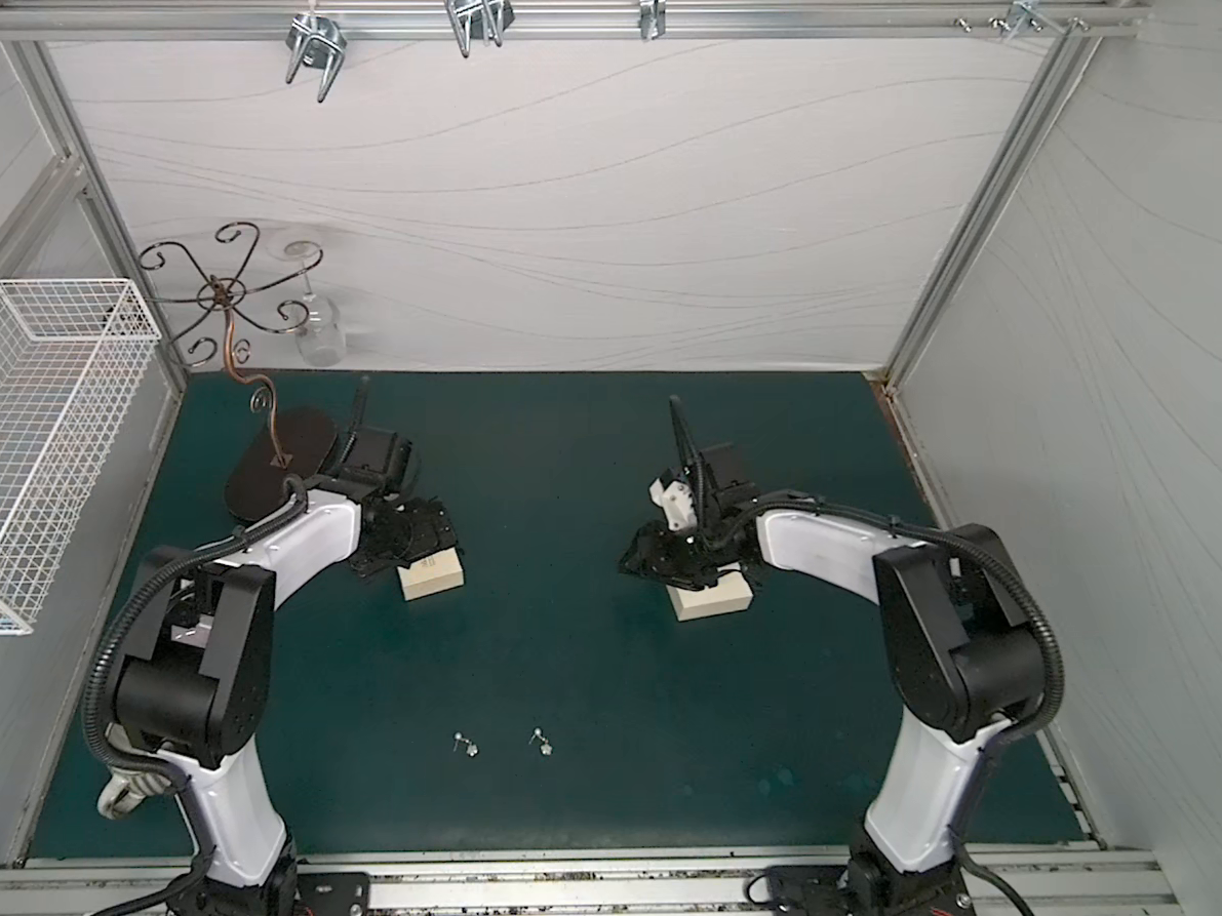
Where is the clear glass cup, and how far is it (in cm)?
(322, 340), 101.5 cm
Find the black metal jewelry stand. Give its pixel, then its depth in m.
(224, 292), 0.884 m
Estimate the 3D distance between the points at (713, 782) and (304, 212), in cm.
89.4
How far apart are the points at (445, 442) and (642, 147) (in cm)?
52.6
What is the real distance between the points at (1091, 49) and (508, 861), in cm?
111.3
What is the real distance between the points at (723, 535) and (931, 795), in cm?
27.5
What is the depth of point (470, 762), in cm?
84.6
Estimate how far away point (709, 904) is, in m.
0.764
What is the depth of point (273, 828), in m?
0.647
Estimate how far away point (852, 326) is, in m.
1.220
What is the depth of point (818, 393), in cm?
124.8
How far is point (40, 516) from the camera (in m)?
0.621
